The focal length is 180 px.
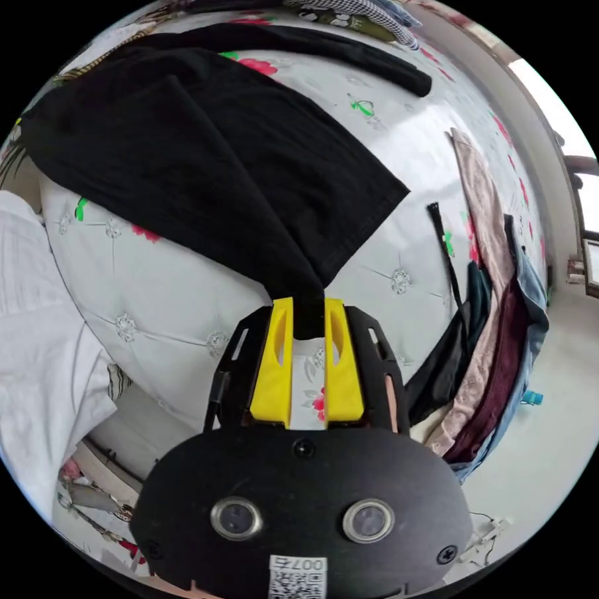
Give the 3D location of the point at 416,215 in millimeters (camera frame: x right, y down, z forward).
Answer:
(145, -104, 190)

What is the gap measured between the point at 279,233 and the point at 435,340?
25.4cm

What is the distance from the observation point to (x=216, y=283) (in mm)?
155

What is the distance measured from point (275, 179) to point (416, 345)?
25.8 centimetres

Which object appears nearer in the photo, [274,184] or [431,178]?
[274,184]

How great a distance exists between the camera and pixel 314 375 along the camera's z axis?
0.609 feet

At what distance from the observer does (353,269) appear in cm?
17.8

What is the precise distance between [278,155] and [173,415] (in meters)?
0.30

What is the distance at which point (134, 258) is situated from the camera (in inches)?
5.29

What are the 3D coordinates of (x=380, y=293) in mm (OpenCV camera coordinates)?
(88, -7, 189)

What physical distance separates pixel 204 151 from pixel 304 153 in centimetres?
9.6

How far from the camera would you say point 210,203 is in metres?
0.14

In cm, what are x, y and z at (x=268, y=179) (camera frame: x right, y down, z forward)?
(-2.8, -11.1, 15.1)

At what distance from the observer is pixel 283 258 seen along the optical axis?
0.493ft

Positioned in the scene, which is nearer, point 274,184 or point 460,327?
point 274,184

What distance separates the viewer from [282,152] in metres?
0.14

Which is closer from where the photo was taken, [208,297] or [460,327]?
[208,297]

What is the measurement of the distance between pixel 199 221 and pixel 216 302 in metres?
0.07

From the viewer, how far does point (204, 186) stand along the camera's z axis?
135mm

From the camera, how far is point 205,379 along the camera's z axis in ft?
0.53

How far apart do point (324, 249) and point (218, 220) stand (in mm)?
99
